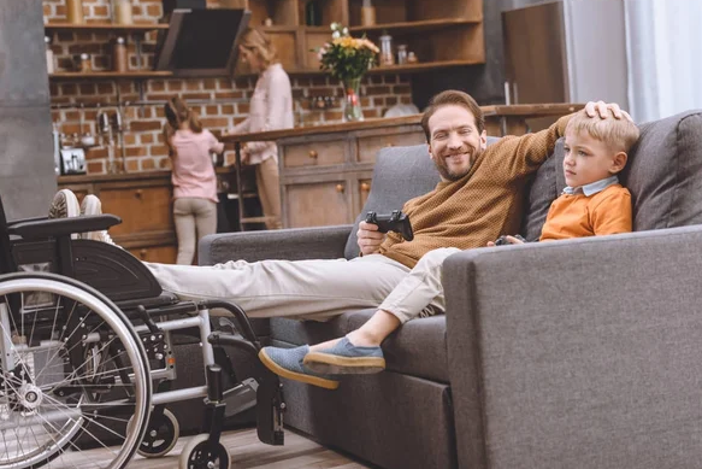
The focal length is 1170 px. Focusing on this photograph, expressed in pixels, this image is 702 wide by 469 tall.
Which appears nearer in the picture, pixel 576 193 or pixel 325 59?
pixel 576 193

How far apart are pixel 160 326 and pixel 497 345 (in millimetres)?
879

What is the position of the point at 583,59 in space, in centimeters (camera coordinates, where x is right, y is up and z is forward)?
(143, 108, 722)

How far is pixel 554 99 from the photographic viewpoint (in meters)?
7.30

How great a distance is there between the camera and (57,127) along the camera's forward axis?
742cm

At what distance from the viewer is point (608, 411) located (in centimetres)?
240

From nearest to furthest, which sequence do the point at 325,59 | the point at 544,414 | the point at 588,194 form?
1. the point at 544,414
2. the point at 588,194
3. the point at 325,59

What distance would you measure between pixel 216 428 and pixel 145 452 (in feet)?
1.66

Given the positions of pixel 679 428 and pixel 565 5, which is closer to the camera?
pixel 679 428

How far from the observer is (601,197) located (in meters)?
2.78

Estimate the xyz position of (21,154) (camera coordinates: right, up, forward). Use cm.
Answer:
(-154, 37, 546)

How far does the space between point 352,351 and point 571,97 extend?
4.89 meters

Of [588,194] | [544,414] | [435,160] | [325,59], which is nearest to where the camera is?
[544,414]

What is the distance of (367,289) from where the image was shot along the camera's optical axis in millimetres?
3112

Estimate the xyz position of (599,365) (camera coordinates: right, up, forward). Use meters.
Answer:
(0.51, -0.27, 2.39)

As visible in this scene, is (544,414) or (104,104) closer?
(544,414)

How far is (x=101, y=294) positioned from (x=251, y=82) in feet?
18.1

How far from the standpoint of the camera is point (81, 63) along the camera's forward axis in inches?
289

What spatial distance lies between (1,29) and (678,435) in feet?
13.0

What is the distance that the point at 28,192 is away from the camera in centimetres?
548

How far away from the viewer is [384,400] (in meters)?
2.80

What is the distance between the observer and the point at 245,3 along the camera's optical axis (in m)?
7.62

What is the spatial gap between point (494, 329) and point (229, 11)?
5.51m
